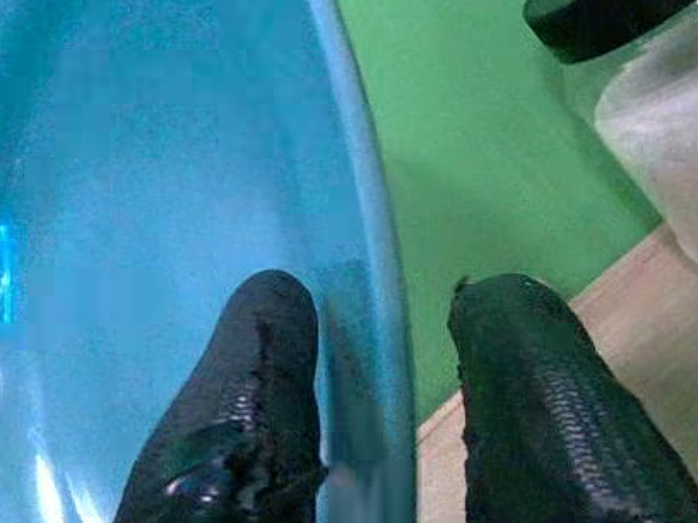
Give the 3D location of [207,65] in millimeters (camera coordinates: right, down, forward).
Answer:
(-26, -36, 125)

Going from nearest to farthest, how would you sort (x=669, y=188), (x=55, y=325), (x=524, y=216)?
(x=55, y=325)
(x=669, y=188)
(x=524, y=216)

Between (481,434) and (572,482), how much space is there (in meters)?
0.01

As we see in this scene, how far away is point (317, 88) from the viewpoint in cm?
9.0

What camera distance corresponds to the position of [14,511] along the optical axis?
8.41 inches

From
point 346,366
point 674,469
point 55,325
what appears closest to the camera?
point 674,469

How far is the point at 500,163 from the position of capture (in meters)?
0.39

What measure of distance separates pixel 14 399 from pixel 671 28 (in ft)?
0.88

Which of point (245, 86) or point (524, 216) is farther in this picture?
point (524, 216)

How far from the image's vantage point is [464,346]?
0.08 m

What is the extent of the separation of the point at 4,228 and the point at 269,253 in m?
0.14

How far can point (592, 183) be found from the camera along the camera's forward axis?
1.298 feet

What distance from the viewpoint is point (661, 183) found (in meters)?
0.32

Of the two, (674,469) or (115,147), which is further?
(115,147)

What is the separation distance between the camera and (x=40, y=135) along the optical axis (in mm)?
194

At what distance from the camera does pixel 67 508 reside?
20.1 cm

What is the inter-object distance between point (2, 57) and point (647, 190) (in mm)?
286

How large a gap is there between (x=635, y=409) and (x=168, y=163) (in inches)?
4.14

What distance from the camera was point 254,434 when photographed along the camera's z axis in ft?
0.21

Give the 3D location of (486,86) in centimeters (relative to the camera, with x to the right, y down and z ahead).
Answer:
(7.5, -9.6, 37.9)

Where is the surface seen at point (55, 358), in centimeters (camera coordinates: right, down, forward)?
(-8.9, 2.9, 20.7)

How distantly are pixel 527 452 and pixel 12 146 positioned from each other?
0.19 meters

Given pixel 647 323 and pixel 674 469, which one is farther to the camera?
pixel 647 323
